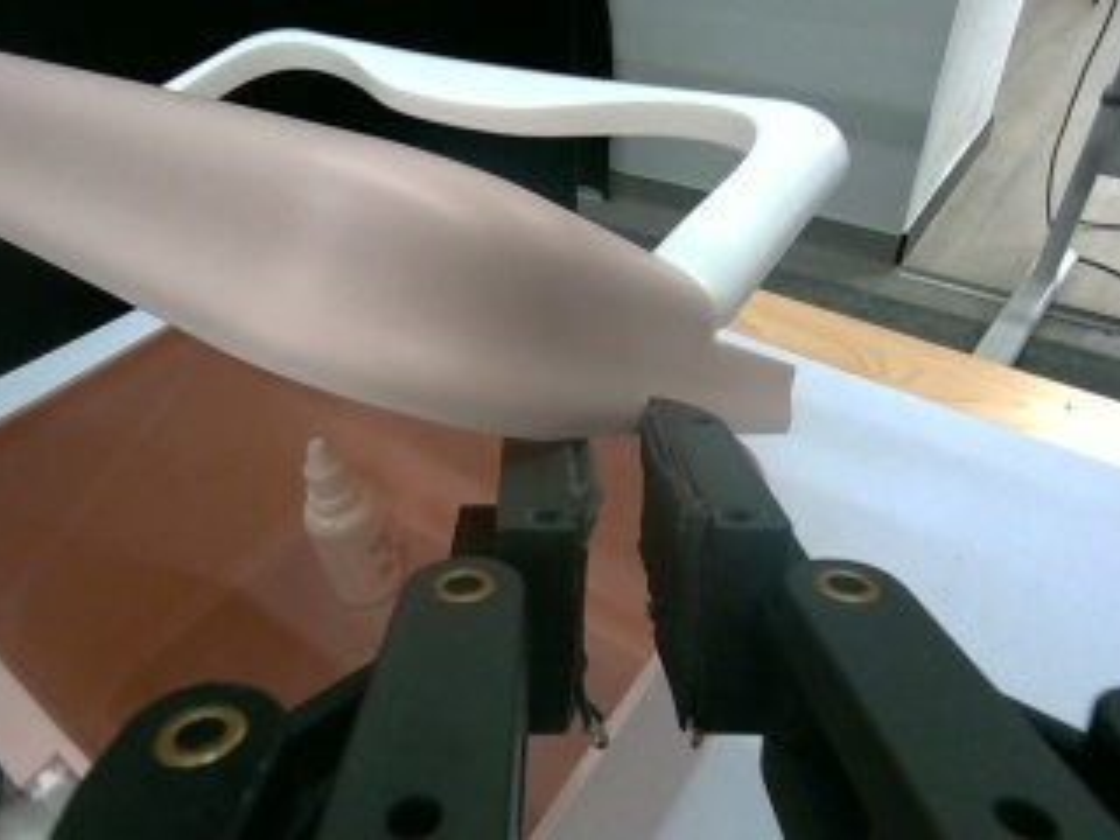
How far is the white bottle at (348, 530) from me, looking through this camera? 30 cm
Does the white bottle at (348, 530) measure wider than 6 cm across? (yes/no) no
